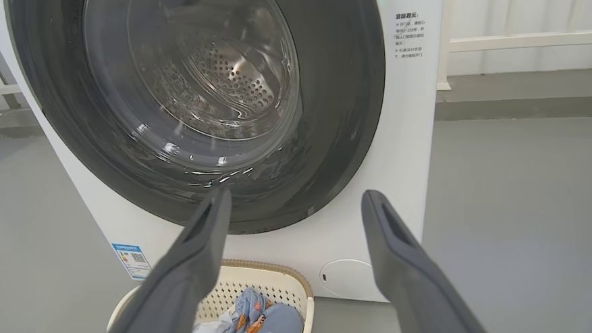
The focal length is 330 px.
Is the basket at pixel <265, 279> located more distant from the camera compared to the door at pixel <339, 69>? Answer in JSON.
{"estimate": true}
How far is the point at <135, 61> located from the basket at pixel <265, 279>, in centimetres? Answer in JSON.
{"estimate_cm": 39.2}
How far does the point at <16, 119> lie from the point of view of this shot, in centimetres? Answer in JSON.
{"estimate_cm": 148.8}
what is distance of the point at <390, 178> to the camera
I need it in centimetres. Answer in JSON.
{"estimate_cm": 43.9}
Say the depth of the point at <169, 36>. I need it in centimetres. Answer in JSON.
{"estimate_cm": 43.6}
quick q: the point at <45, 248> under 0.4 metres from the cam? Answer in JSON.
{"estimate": false}
